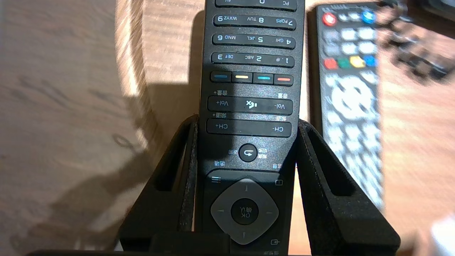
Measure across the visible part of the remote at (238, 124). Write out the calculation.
Actual span ≈ 3.9 cm
Edges: (198, 122), (297, 128)
Span in the image = √((297 − 198)² + (128 − 122)²) = 99 px
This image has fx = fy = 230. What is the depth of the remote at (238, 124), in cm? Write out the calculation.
Distance = focal length × actual span / span in the image = 230 × 3.9 / 99 = 9.1 cm
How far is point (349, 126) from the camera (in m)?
0.180
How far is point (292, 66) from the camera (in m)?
0.092
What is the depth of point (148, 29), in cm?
17.9
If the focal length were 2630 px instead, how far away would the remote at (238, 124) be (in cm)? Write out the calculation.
Distance = focal length × actual span / span in the image = 2630 × 3.9 / 99 = 103.6 cm
